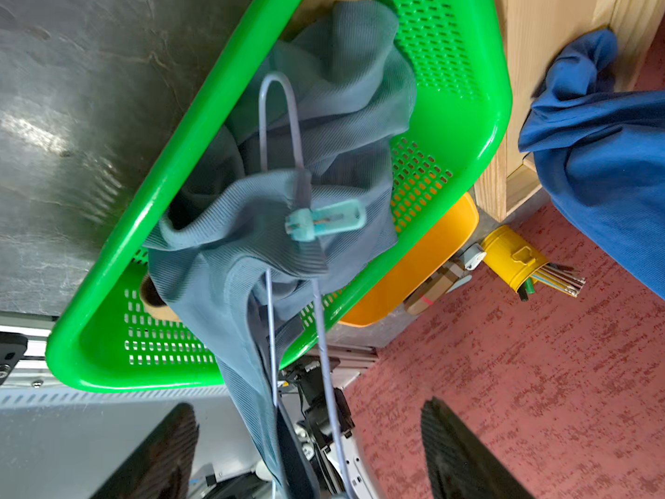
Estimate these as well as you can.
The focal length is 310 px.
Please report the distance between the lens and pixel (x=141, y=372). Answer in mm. 264
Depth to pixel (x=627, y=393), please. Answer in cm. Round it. 69
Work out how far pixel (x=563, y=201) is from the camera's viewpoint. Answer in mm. 455
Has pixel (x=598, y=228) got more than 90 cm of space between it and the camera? No
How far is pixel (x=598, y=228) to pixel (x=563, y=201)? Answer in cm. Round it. 5
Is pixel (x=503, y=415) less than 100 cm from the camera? Yes
